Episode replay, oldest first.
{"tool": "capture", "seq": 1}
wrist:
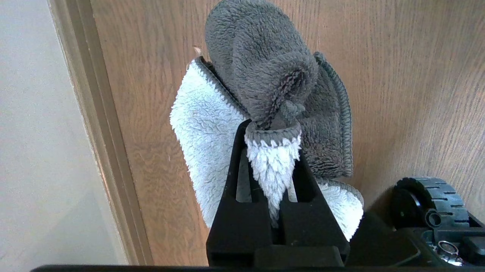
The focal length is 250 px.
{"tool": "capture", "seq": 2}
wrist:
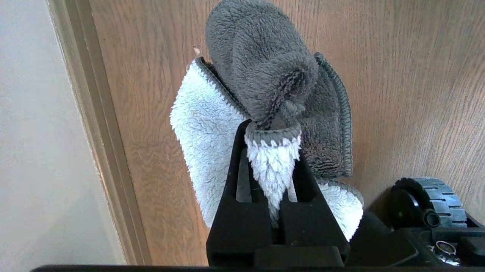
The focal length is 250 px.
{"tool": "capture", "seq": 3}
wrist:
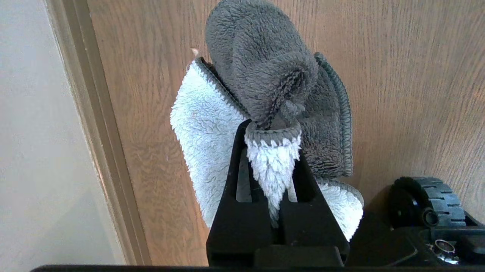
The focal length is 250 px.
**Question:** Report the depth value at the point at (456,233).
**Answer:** ~13 inches

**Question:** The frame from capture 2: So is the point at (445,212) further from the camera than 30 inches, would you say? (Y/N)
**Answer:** N

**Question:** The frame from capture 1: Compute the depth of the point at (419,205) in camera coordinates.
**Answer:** ~16 inches

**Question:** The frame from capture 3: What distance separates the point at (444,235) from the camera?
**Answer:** ~13 inches

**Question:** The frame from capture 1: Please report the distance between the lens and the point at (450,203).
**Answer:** ~15 inches

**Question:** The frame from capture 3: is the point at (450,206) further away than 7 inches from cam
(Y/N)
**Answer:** Y

